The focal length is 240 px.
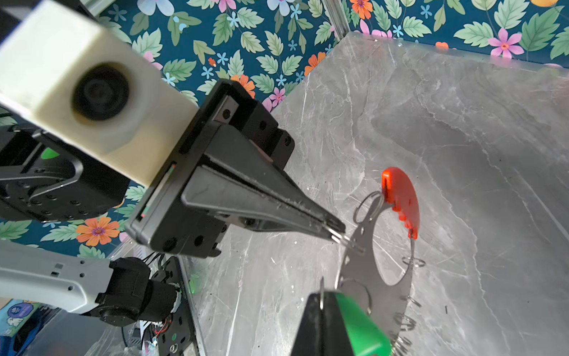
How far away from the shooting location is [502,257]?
0.272 m

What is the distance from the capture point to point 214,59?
0.663m

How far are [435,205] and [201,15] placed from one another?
644mm

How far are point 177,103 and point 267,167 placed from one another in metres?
0.057

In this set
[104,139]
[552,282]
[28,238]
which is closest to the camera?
[104,139]

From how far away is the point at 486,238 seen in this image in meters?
0.290

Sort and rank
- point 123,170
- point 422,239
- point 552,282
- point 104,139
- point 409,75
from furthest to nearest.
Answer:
point 409,75
point 422,239
point 552,282
point 123,170
point 104,139

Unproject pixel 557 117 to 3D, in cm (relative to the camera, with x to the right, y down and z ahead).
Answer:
(40.4, -8.3, 30.5)

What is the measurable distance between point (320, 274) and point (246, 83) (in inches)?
21.73

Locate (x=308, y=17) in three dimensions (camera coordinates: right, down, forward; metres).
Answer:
(0.076, -0.452, 0.710)

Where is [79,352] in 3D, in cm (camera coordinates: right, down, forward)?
(-45.2, 36.4, 62.4)

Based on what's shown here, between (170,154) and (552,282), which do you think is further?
(552,282)

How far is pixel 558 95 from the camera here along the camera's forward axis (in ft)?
1.041

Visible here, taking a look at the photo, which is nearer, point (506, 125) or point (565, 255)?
point (565, 255)

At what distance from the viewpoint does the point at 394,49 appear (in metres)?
0.563

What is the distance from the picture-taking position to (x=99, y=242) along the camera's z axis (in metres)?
0.759

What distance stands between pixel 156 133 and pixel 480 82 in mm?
526

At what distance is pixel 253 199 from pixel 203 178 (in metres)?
0.028

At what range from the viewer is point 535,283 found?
0.803 ft

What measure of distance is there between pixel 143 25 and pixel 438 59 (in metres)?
0.655

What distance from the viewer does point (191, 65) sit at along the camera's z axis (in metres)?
0.648

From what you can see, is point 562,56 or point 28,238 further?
point 28,238

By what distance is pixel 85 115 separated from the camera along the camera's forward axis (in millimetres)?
87
